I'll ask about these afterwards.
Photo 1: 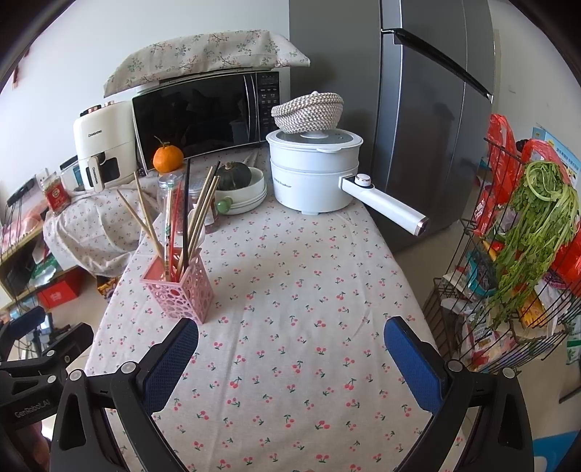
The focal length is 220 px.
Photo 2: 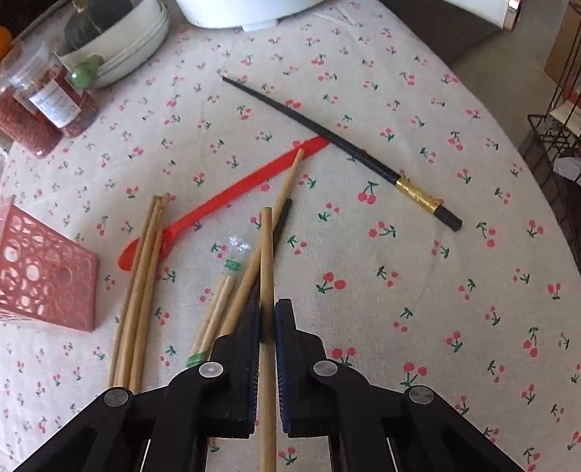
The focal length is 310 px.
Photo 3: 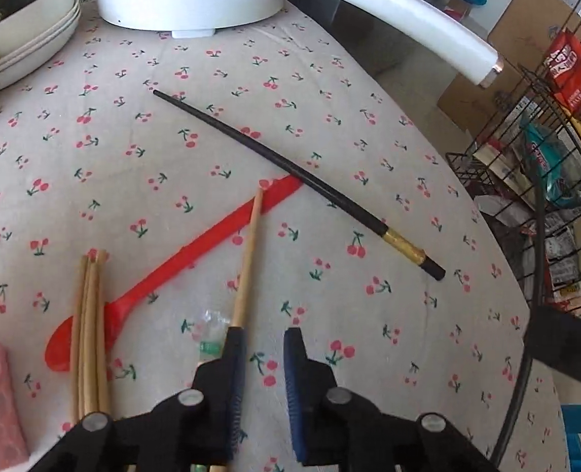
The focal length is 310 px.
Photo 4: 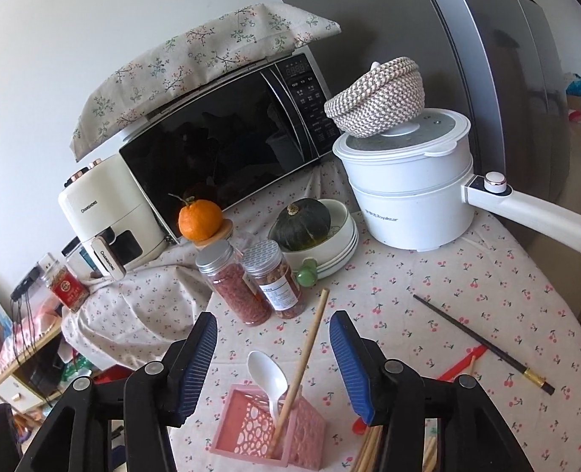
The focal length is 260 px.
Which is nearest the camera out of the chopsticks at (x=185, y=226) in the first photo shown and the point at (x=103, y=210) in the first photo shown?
The chopsticks at (x=185, y=226) in the first photo shown

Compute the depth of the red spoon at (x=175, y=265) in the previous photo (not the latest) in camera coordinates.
6.1 inches

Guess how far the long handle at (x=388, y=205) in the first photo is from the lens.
15.5 inches

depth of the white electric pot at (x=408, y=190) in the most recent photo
12.8 inches

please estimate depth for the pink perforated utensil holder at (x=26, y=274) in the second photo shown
5.6 inches

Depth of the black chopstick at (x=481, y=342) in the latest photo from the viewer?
9.0 inches

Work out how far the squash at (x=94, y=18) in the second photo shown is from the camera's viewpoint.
9.6 inches

